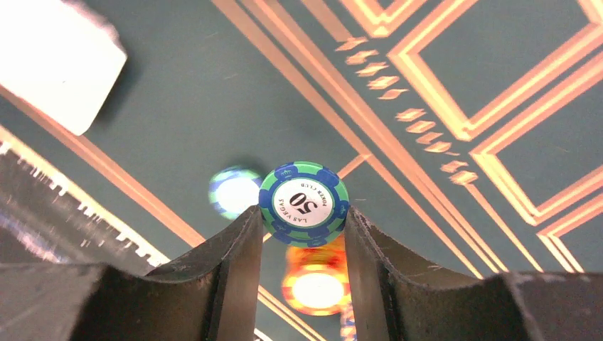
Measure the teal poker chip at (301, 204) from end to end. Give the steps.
Actual size ≈ 3.9 cm
Endpoints: (259, 204), (348, 204)
Size in the image = 348 - 259 = 89 px
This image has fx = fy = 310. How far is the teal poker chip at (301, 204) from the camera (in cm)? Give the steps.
Distance = focal length × actual size / size in the image = 310 × 3.9 / 89 = 13.6 cm
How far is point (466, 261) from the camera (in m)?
0.251
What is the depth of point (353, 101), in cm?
20.9
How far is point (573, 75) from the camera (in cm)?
19.4
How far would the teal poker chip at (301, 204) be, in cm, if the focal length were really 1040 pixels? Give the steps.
Distance = focal length × actual size / size in the image = 1040 × 3.9 / 89 = 45.6 cm
